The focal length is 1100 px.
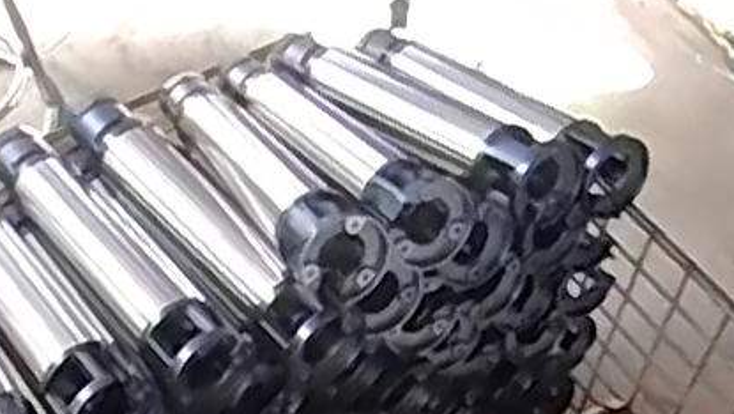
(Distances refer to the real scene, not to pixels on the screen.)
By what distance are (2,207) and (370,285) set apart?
1.207 ft

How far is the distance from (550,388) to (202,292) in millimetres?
499

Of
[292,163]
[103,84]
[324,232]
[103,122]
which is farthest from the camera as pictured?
[103,84]

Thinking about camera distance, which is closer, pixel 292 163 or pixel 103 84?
pixel 292 163

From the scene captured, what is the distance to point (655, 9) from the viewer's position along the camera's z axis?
2283mm

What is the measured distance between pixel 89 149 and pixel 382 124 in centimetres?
27.0

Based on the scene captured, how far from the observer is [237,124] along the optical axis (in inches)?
39.74

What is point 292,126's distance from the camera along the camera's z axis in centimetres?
99.5

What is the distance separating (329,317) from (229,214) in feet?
0.452

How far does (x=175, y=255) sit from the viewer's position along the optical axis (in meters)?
0.928

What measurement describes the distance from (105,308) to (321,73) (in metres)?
0.343

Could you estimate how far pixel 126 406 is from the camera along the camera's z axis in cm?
82.6

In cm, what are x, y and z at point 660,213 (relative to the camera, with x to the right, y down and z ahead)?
(53.1, 1.2, 200.9)

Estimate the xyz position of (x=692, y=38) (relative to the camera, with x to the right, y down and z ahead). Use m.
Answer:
(0.652, -0.338, 2.245)

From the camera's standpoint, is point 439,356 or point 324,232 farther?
point 439,356

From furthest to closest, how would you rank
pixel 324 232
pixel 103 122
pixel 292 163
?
pixel 103 122, pixel 292 163, pixel 324 232

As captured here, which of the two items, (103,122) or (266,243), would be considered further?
(103,122)

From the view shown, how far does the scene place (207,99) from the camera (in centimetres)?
106.3

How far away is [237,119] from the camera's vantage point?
102.6 centimetres

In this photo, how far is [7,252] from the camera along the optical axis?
0.930 m

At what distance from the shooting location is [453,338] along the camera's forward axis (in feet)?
3.347

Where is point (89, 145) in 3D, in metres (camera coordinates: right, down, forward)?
(-0.257, -0.056, 1.017)

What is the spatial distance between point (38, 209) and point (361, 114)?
30.4 cm
